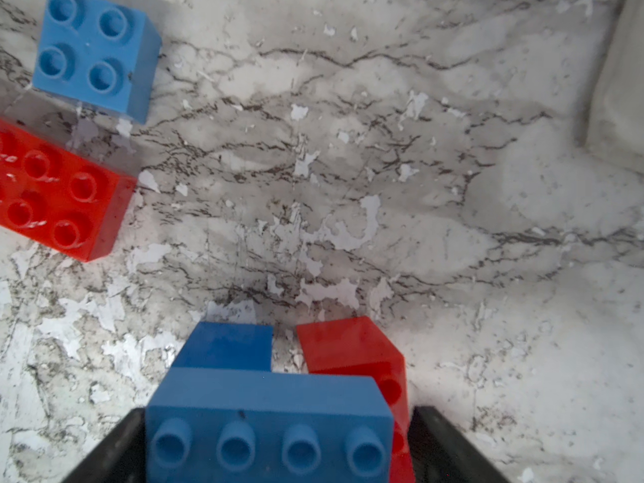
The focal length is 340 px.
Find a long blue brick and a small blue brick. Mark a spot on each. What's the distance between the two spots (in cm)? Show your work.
Long blue brick: at (222, 345), depth ≈ 11.8 cm
Small blue brick: at (99, 46), depth ≈ 11.2 cm
Gap in the image plane ≈ 10.3 cm
Depth gap = 11.8 - 11.2 = 0.6 cm
Straight-line distance = sqrt(gap in the image plane^2 + depth gap^2) = sqrt(10.3^2 + 0.6^2) = 10.3 cm
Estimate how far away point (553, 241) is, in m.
0.147
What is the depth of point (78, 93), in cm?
11.3
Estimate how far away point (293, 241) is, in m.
0.141
